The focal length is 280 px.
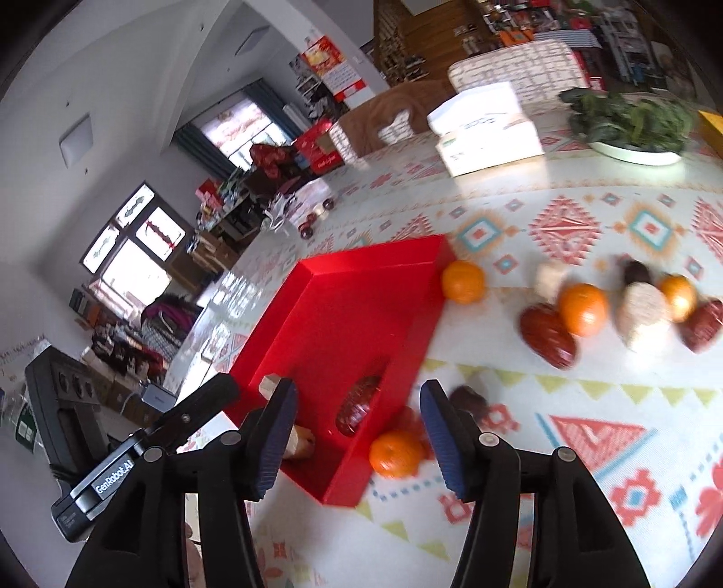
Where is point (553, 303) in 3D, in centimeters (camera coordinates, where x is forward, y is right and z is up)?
(15.6, 13.5, 0.6)

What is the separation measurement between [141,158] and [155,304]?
16.146 ft

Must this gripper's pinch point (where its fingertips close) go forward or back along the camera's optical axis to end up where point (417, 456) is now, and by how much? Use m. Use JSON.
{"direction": "forward", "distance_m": 0.022}

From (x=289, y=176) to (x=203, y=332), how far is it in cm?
341.9

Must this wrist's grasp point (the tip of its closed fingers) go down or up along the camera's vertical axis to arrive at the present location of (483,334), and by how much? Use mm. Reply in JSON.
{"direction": "up", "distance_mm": 20}

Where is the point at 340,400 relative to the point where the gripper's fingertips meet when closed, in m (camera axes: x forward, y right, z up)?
(0.106, -0.016, -0.041)

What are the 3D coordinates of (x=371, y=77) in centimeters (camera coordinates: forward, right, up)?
(190.0, 12.9, 218.6)

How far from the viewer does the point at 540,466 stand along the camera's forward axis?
6.3 cm

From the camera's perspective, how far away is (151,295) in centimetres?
387.8

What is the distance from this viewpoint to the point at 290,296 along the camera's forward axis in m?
0.39

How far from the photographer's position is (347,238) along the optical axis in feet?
1.41

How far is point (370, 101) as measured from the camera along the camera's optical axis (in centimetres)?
73.9

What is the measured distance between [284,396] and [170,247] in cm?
542.1

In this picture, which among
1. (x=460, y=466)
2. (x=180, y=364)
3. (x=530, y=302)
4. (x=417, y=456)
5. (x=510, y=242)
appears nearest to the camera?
(x=460, y=466)

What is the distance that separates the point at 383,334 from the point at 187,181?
5848 millimetres

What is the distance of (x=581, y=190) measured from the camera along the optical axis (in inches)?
7.77

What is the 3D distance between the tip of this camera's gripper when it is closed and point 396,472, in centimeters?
6.9

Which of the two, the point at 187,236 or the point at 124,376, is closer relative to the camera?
the point at 124,376

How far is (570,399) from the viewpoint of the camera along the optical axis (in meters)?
0.13

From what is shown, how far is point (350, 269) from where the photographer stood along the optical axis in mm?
351

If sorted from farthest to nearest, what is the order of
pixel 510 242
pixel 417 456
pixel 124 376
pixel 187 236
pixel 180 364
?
pixel 187 236
pixel 124 376
pixel 180 364
pixel 510 242
pixel 417 456

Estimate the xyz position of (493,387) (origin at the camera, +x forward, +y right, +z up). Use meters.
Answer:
(0.165, 0.091, -0.050)

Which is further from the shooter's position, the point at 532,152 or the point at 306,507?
the point at 532,152

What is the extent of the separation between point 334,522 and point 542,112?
2.180 feet

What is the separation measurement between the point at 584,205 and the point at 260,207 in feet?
12.77

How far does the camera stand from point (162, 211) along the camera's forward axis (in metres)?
3.99
